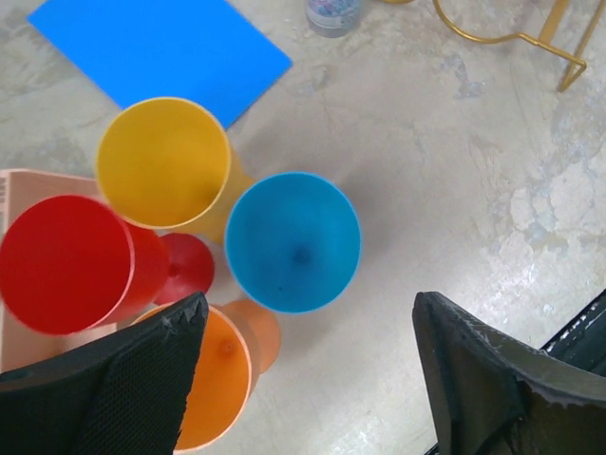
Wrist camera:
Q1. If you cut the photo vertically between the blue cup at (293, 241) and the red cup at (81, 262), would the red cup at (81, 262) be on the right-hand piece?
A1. no

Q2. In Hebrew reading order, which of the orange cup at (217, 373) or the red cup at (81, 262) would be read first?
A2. the orange cup

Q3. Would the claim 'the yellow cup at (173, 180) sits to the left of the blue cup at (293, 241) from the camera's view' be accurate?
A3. yes

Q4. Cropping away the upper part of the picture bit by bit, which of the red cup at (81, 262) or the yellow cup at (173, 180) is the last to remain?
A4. the red cup

